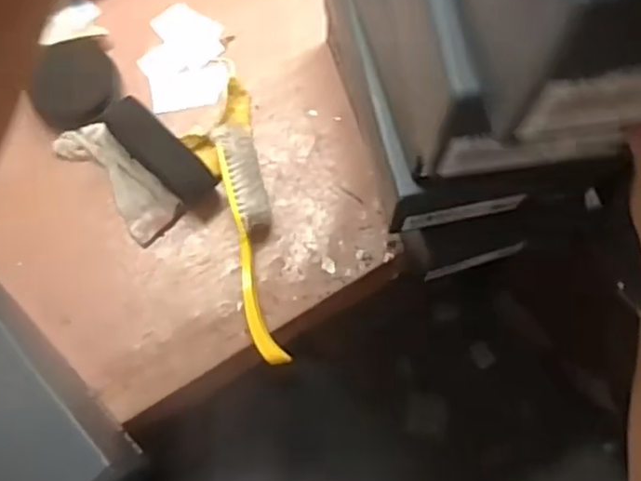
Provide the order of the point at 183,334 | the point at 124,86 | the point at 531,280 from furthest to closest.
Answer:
the point at 531,280, the point at 124,86, the point at 183,334

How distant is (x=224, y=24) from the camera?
28.38 inches

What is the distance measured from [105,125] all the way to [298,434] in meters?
0.408

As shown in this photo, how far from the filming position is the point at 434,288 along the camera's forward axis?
129.8 centimetres

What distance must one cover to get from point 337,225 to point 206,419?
23.8cm

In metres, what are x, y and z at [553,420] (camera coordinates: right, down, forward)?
(0.429, 0.332, 1.239)

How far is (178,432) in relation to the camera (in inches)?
25.74

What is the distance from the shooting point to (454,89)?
28.3 cm

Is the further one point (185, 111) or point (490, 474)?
point (490, 474)

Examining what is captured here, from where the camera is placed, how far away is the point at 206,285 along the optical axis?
640mm

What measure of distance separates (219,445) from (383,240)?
27.2 cm

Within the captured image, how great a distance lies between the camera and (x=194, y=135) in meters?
0.660

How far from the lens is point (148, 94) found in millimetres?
694

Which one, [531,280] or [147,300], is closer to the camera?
[147,300]

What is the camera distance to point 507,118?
0.255 m

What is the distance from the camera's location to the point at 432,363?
128.7 cm

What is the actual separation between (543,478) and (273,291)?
0.845 m

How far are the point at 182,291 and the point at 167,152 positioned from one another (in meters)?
0.140

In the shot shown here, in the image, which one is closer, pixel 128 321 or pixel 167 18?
pixel 128 321

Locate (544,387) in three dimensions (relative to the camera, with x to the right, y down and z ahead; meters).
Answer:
(0.419, 0.273, 1.250)

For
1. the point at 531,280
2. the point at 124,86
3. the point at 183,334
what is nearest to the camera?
the point at 183,334

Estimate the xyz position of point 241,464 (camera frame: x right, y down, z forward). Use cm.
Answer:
(-8.4, 23.5, 70.6)
